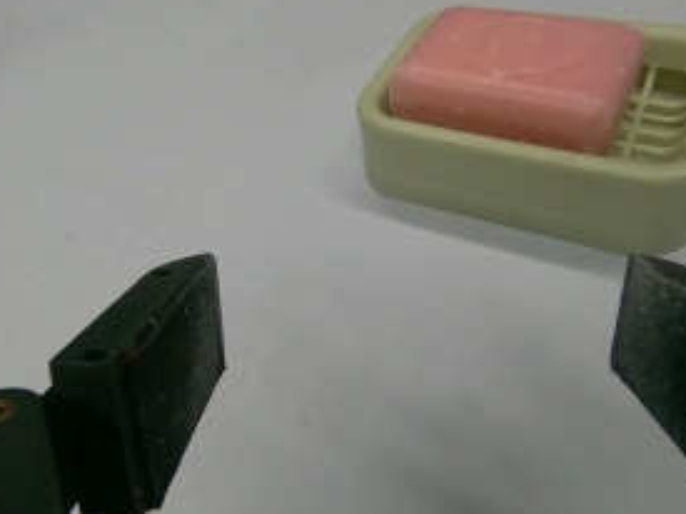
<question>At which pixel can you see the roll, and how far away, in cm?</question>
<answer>I can't see the roll here.</answer>
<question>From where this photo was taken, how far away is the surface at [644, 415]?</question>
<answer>Roughly 14.1 cm.</answer>
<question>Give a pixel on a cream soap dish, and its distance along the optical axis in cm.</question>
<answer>[545, 198], 17.4 cm</answer>
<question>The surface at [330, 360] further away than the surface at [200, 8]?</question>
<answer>No.</answer>
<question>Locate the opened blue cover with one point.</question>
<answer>I'd need a view that shows the opened blue cover, and this one doesn't.</answer>
